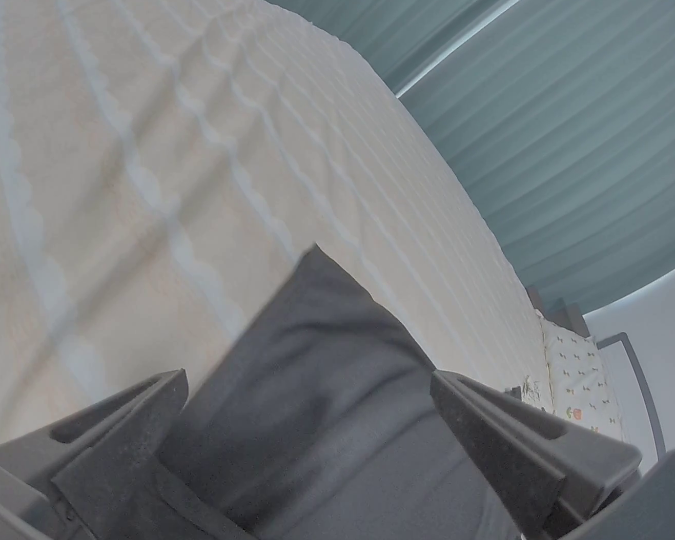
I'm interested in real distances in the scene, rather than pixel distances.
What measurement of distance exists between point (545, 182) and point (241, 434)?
66.33 inches

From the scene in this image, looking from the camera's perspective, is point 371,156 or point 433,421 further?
point 371,156

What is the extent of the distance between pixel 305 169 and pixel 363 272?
0.401 ft

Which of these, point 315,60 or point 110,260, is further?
point 315,60

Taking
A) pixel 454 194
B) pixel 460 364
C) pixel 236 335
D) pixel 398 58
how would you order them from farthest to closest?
pixel 398 58 > pixel 454 194 > pixel 460 364 > pixel 236 335

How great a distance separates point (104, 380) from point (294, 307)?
11.7 centimetres

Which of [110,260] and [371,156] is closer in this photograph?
[110,260]

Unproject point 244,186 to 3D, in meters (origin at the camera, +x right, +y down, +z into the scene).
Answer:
(-0.072, -0.065, 0.194)

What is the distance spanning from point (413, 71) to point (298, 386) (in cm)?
156.6

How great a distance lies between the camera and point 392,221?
1.197 feet

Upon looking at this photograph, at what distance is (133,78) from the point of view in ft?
0.479

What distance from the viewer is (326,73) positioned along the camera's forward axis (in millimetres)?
486

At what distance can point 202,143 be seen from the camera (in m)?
0.178

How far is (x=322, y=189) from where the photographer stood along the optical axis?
0.271 metres

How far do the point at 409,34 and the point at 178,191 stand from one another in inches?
61.70

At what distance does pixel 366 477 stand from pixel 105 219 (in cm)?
23.1

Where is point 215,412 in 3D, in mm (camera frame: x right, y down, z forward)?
(-57, 70, 112)

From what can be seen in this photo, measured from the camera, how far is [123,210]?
0.119 m

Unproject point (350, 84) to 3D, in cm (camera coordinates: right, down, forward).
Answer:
(4.3, -46.0, 57.5)

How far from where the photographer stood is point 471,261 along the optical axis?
2.008ft

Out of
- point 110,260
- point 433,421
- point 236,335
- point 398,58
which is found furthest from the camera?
point 398,58

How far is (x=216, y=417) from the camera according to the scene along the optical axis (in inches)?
4.39

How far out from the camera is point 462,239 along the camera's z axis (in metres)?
0.631
